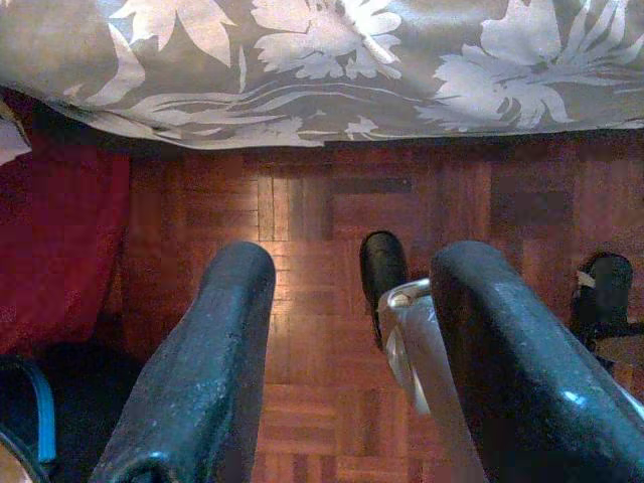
Does point column 276, row 422 appear deeper in the image than point column 161, row 362? Reply YES or NO.
YES
Say the depth of point column 550, row 208.
The camera is 638 mm from point column 550, row 208.
Camera-wise, point column 388, row 205 or point column 229, row 329, which is closer?
Should be point column 229, row 329.
